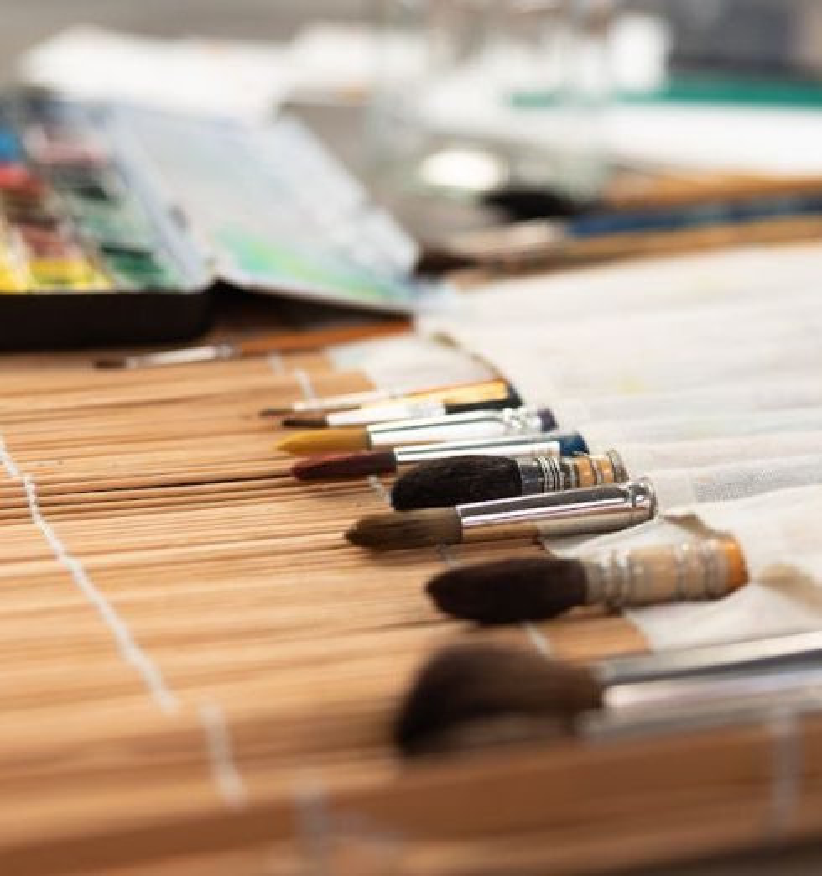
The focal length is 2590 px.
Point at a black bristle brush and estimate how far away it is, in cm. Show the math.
Location: (591, 581)
Edges: (430, 594), (745, 568)
Size in the image = sqrt((745 - 430)**2 + (594 - 568)**2) = 316 px
Actual size ~ 6.3 cm
Depth = focal length * actual size / size in the image = 2590 * 6.3 / 316 = 51.6 cm
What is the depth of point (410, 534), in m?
0.55
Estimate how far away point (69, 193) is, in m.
0.79
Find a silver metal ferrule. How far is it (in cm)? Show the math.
Location: (567, 509)
Edges: (460, 517), (655, 502)
Size in the image = sqrt((655 - 460)**2 + (517 - 502)**2) = 196 px
Actual size ~ 4.2 cm
Depth = focal length * actual size / size in the image = 2590 * 4.2 / 196 = 55.5 cm
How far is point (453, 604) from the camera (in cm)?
51.3
